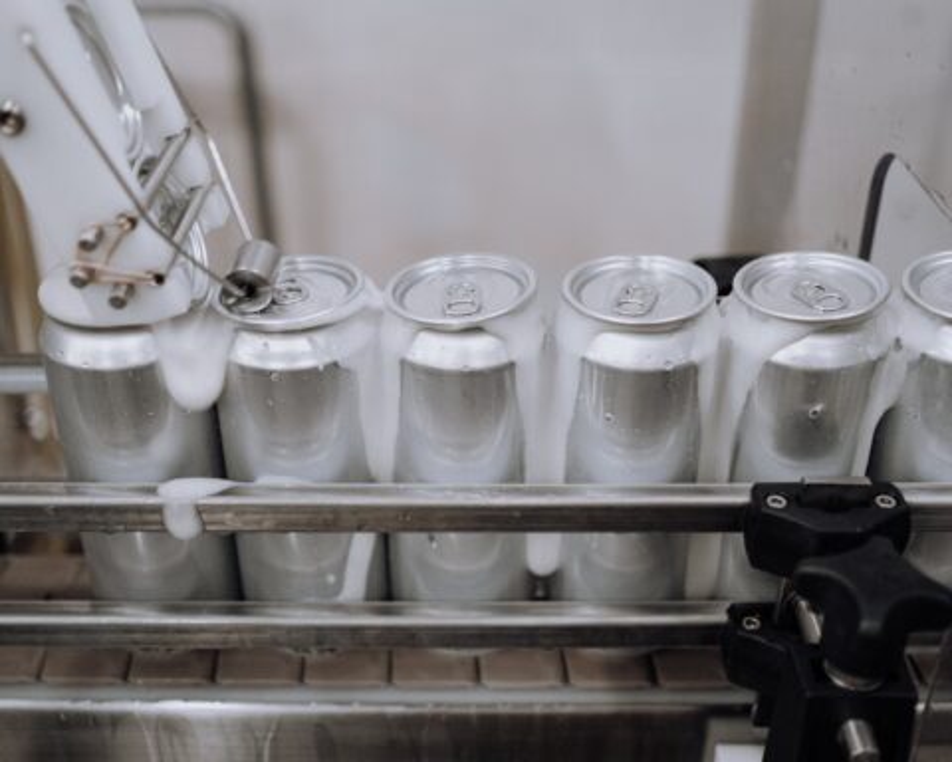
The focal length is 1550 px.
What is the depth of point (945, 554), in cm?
56.9
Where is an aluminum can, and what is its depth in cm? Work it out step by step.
Position in the image: (459, 417)
Edge pixels: (459, 254), (459, 600)
Size in pixels = 600 - 254 = 346 px
Physical size: about 12.4 cm
Distance from the camera = focal length * physical size / size in pixels = 1550 * 12.4 / 346 = 55.5 cm
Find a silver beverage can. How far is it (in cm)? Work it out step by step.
Position in the image: (302, 423)
Edge pixels: (298, 256), (306, 598)
Size in pixels = sqrt((306 - 298)^2 + (598 - 256)^2) = 342 px
Physical size: about 12.2 cm
Distance from the camera = focal length * physical size / size in pixels = 1550 * 12.2 / 342 = 55.3 cm
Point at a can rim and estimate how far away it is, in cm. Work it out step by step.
Position in the image: (651, 262)
Edge pixels: (562, 288), (716, 290)
Size in pixels = sqrt((716 - 562)^2 + (290 - 288)^2) = 154 px
Physical size: about 5.6 cm
Distance from the camera = focal length * physical size / size in pixels = 1550 * 5.6 / 154 = 56.4 cm
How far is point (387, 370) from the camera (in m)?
0.56
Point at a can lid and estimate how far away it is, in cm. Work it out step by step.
Position in the image: (812, 286)
Edge pixels: (734, 282), (887, 290)
Size in pixels = sqrt((887 - 734)^2 + (290 - 282)^2) = 153 px
Physical size: about 5.6 cm
Distance from the camera = focal length * physical size / size in pixels = 1550 * 5.6 / 153 = 56.7 cm
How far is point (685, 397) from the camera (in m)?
0.54
